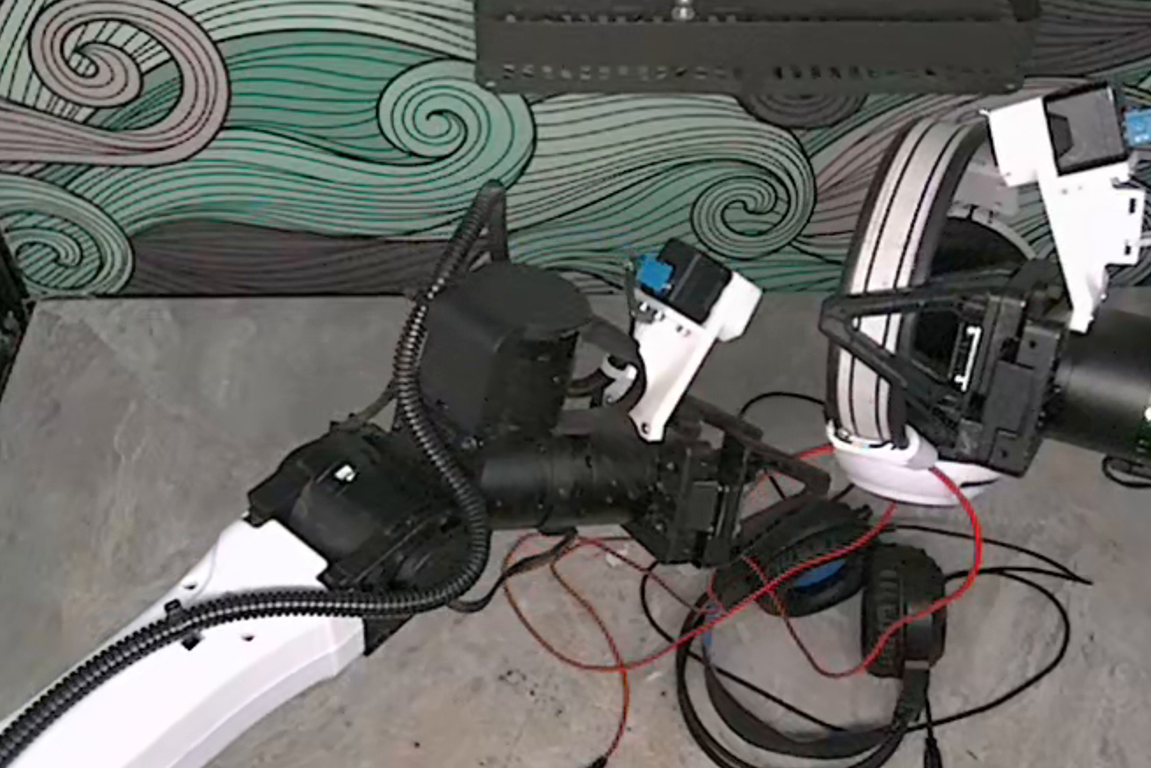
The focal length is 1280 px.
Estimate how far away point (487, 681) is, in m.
0.984
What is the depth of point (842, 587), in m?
1.006
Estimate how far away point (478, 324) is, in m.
0.526
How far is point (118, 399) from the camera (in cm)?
116.6
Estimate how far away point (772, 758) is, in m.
0.941
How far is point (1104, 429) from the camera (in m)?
0.496
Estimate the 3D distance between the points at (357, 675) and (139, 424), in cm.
34.1
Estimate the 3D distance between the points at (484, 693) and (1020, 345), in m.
0.606
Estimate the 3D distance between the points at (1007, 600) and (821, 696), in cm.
18.6
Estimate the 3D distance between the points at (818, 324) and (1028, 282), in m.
0.090
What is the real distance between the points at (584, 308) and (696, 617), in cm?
48.3
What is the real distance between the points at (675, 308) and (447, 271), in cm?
11.9
